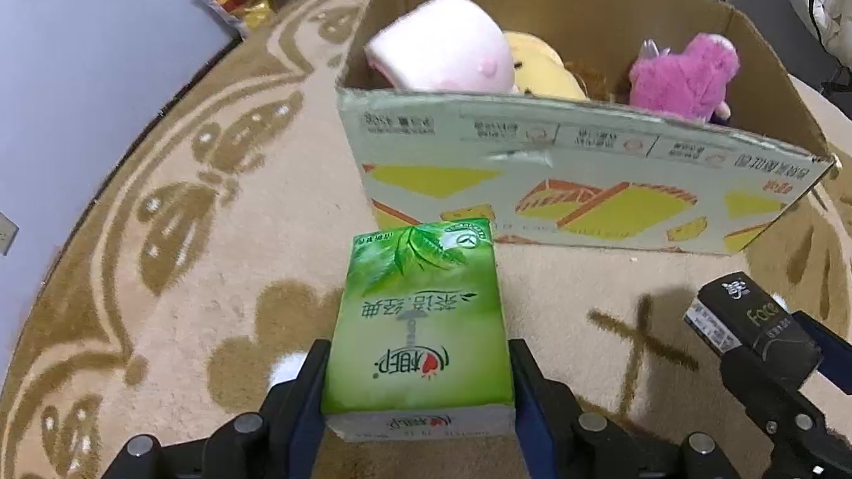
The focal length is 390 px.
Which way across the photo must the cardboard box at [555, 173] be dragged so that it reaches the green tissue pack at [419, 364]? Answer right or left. left
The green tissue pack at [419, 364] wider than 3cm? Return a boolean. true
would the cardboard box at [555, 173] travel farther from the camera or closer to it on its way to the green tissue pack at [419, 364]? closer
